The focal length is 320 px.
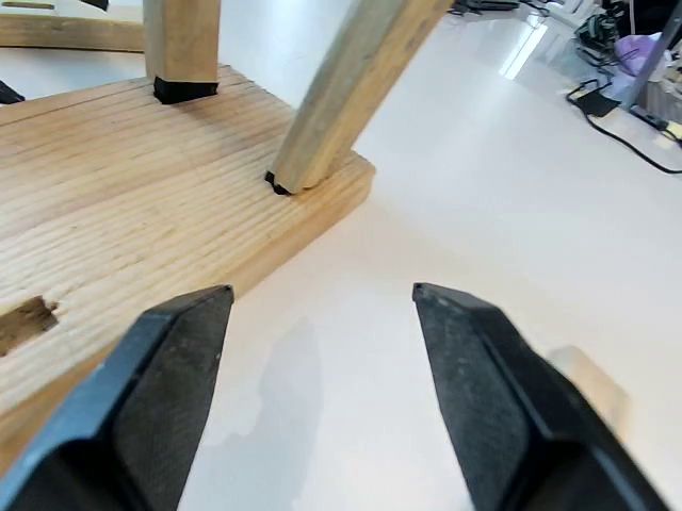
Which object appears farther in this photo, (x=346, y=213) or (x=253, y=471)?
(x=346, y=213)

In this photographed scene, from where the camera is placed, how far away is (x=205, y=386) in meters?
0.081

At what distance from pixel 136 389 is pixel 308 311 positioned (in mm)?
85

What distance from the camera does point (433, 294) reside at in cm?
8.8

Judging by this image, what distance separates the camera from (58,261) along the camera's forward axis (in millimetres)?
104

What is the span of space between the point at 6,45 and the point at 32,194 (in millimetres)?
166

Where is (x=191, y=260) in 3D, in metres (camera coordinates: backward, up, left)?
(-0.116, 0.005, 0.051)

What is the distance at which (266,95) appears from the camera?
0.200 metres

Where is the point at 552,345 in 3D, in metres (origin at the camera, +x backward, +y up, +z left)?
(-0.156, -0.034, -0.105)

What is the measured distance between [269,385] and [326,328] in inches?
1.30

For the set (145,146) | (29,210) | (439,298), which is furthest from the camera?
(145,146)

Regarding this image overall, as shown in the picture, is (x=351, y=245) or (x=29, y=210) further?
(x=351, y=245)

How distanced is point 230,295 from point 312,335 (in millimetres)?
43

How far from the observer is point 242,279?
129 mm

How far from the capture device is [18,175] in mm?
118

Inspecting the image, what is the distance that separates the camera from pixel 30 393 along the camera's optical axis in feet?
0.268

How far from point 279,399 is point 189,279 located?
5.2 cm

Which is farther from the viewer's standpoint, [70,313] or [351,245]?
[351,245]

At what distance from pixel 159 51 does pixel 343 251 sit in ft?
0.424

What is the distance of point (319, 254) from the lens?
0.157 m

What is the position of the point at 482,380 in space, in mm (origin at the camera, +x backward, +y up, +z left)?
(-63, -21, -29)

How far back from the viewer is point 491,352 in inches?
2.41

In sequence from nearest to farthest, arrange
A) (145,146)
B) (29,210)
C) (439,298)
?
1. (439,298)
2. (29,210)
3. (145,146)
